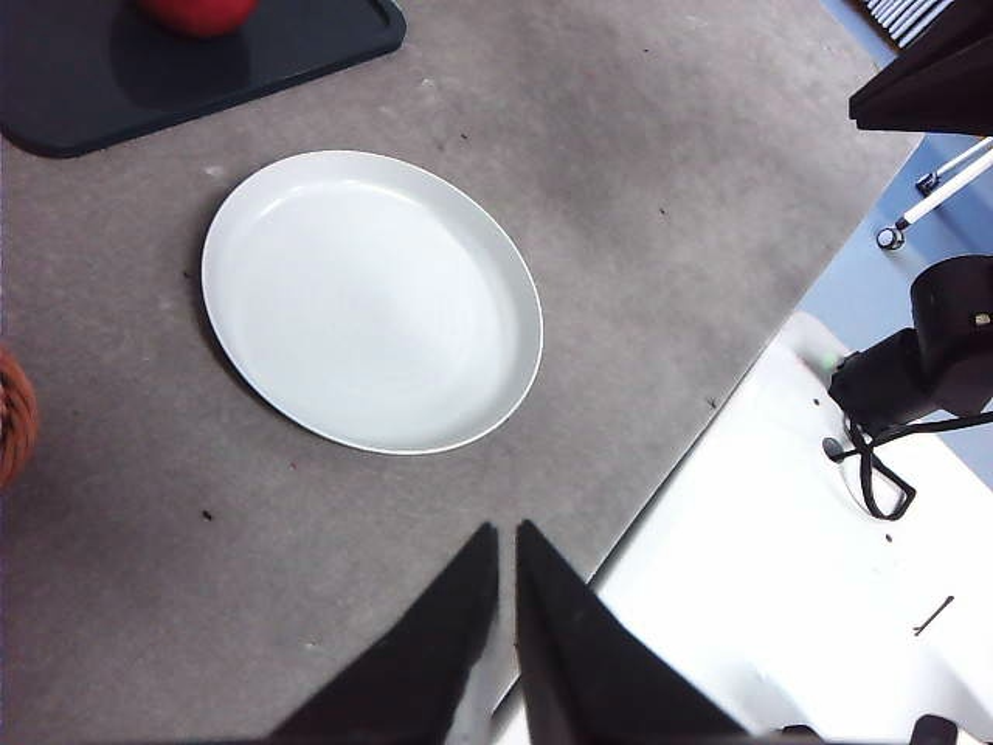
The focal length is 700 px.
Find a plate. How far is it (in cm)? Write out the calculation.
Position in the image: (374, 303)
Edge pixels: (212, 222), (531, 382)
Size in pixels = sqrt((531 - 212)^2 + (382 - 222)^2) = 357 px
Real size: about 18.8 cm
Distance from the camera = focal length * real size / size in pixels = 700 * 18.8 / 357 = 36.9 cm
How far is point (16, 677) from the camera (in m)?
0.26
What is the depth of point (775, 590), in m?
0.43
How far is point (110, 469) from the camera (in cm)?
30.2
